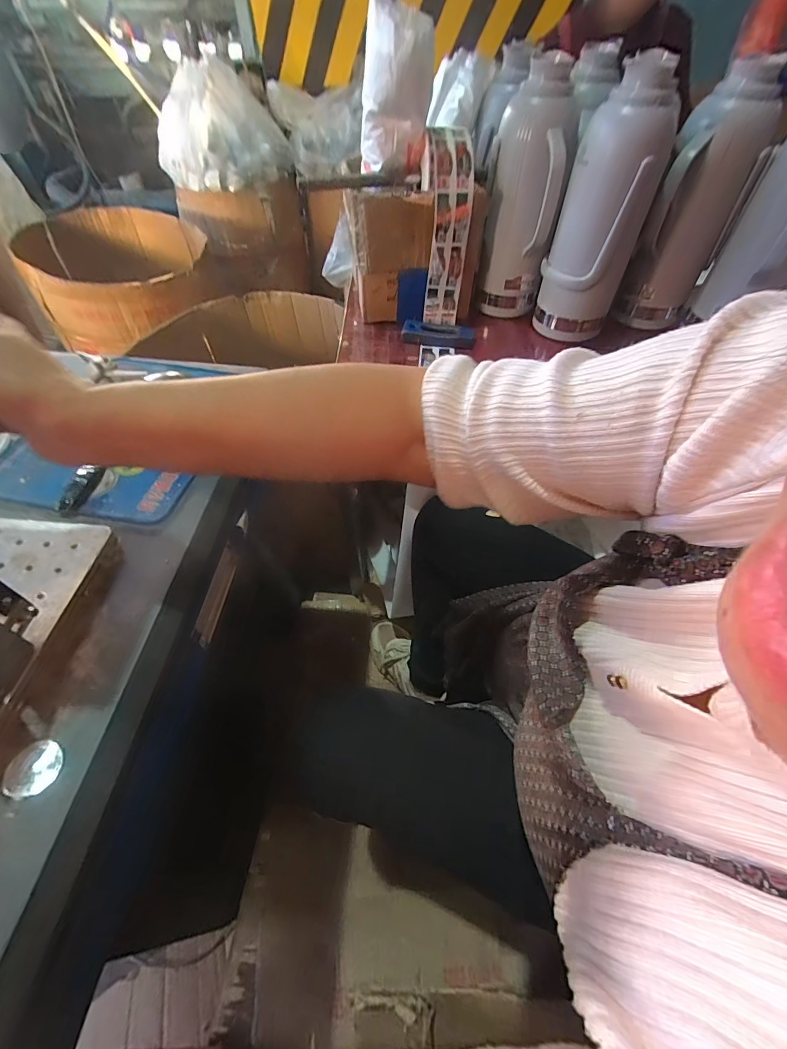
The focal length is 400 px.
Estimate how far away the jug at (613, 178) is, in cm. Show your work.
Edges: (664, 49), (551, 340)
Real size ≈ 54.3 cm
Apparent size = √((664 − 551)² + (340 − 49)²) = 312 px
Distance = focal length × real size / apparent size = 400 × 54.3 / 312 = 69.6 cm
